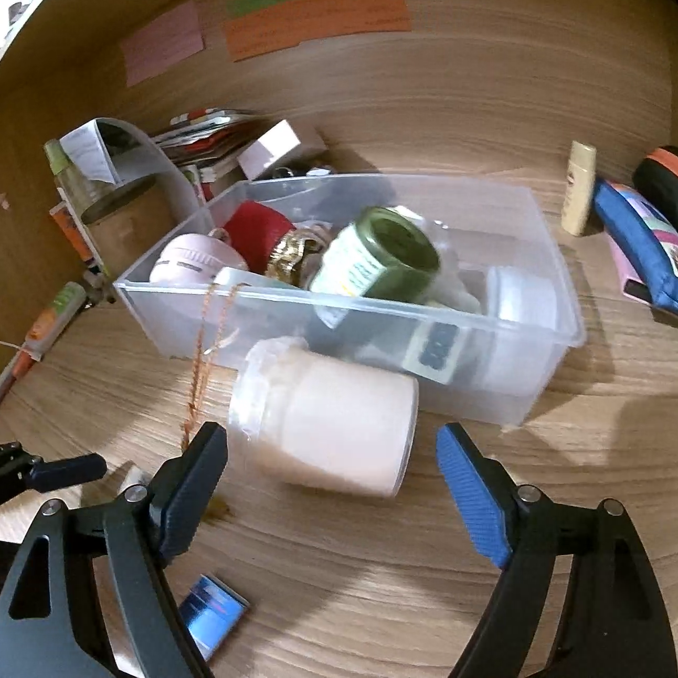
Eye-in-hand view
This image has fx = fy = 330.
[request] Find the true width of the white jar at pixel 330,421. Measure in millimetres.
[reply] Just about 72 millimetres.
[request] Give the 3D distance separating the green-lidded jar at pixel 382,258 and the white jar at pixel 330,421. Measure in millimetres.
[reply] About 63 millimetres apart.
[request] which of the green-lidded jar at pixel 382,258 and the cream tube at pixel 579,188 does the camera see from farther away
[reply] The farther one is the cream tube.
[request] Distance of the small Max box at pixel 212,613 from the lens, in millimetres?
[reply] The camera is 100 millimetres from the small Max box at pixel 212,613.
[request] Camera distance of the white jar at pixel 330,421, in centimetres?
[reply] Roughly 12 centimetres from the viewpoint.
